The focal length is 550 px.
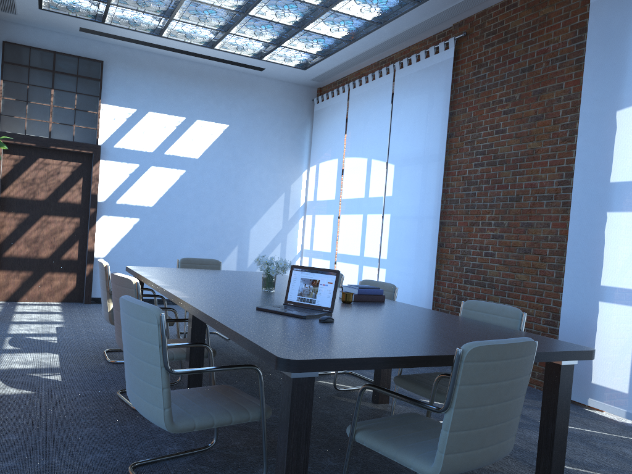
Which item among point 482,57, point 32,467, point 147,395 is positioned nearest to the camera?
point 147,395

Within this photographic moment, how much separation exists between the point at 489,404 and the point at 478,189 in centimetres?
426

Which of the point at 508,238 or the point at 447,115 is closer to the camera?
the point at 508,238

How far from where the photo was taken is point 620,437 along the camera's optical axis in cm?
400

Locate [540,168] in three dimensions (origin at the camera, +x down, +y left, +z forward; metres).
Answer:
(-0.89, -2.20, 5.35)

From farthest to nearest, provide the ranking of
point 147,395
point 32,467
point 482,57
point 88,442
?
point 482,57, point 88,442, point 32,467, point 147,395

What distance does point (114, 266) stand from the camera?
339 inches

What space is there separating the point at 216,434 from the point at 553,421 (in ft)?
6.10

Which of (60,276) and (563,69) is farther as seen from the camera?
(60,276)

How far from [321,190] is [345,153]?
0.93m

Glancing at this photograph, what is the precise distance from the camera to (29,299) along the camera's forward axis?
816 centimetres

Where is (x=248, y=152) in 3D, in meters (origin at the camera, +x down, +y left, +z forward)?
(-1.83, 1.17, 9.46)

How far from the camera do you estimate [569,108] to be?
5.09 meters

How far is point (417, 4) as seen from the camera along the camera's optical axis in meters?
6.19

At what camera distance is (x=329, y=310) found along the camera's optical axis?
3357 millimetres

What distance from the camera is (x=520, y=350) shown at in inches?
89.7

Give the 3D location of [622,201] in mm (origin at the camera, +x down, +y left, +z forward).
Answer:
(-471, -2518, 4493)

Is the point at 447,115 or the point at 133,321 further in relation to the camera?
the point at 447,115

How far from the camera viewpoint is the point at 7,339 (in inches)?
220

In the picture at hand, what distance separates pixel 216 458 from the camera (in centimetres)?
307

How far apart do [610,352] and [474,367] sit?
3.02 meters

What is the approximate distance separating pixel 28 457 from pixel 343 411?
2.11 m

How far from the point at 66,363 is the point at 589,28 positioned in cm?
551
